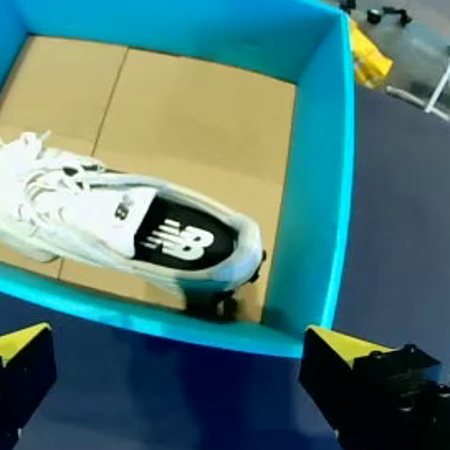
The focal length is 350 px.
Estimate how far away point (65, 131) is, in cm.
36.9
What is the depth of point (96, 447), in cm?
29.9
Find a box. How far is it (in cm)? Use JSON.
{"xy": [257, 28], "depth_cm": 32.2}
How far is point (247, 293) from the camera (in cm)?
34.3
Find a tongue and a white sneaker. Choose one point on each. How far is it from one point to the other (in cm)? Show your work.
Tongue: pixel (110, 212), depth ~ 24.3 cm
White sneaker: pixel (50, 202), depth ~ 25.9 cm
Difference in the image plane ~ 5.2 cm
Depth difference = 25.9 - 24.3 = 1.6 cm
Distance = sqrt(difference in the image plane**2 + depth difference**2) = sqrt(5.2**2 + 1.6**2) = 5.4 cm
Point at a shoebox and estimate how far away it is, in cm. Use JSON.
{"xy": [230, 103], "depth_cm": 38.6}
